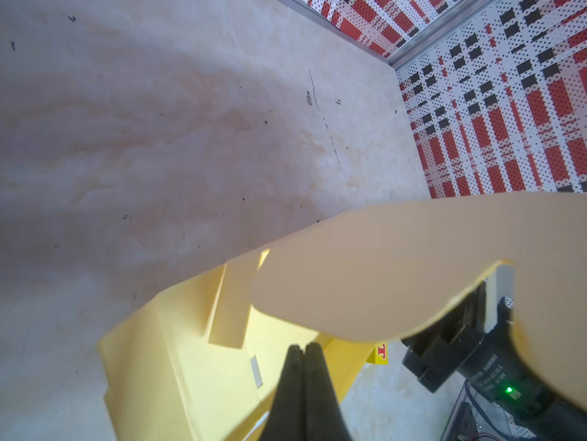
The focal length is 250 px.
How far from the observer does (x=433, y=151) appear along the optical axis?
2.145 ft

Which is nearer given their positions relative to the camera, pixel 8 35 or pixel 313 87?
pixel 8 35

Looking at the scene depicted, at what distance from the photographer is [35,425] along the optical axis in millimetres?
149

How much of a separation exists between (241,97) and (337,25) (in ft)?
1.237

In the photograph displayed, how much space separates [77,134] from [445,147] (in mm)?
721

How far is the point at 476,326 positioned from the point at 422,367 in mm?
53

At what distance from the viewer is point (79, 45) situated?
20.1 centimetres

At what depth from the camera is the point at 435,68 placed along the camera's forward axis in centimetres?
62.2

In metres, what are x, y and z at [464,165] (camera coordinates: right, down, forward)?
(0.432, -0.129, 0.607)

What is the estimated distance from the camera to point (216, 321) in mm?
143

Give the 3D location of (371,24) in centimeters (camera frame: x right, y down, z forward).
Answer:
(17.4, -41.0, 54.4)

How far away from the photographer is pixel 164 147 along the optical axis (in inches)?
8.89

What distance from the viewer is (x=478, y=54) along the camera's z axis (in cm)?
55.5

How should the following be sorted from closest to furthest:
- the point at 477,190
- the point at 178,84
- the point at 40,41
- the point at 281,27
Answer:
the point at 40,41
the point at 178,84
the point at 281,27
the point at 477,190

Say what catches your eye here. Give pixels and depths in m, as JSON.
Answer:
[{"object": "paper box", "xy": [183, 343], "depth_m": 0.135}]

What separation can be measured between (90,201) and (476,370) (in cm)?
31.0

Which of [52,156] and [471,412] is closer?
[52,156]

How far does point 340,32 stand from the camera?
0.508 meters
